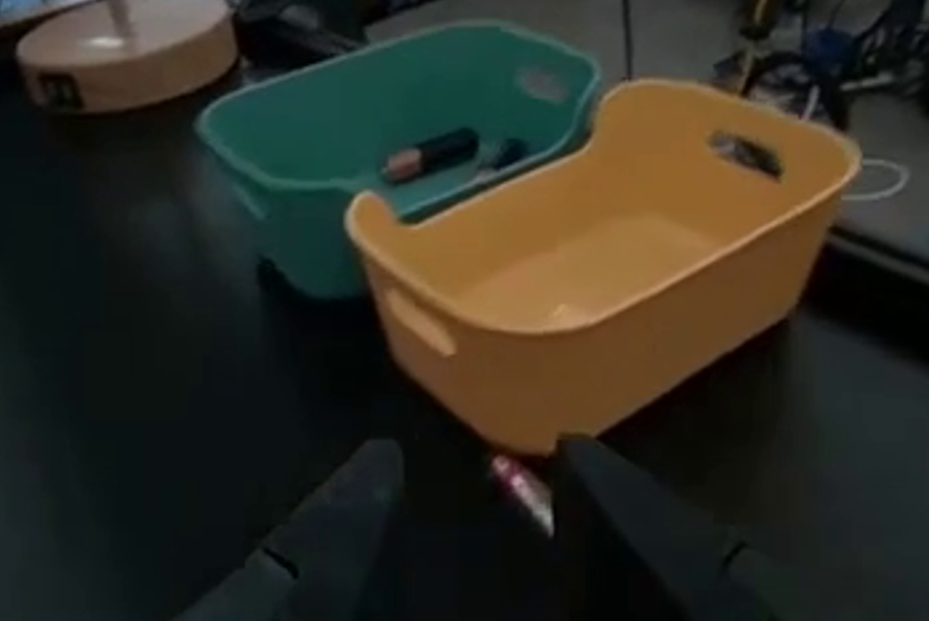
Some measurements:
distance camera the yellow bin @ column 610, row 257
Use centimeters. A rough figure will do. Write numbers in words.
Thirty-five centimetres
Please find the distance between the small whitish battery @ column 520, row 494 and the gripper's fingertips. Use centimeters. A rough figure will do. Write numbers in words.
Fifteen centimetres
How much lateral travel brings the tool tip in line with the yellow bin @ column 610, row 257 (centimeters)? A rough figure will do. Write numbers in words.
Right: eight centimetres
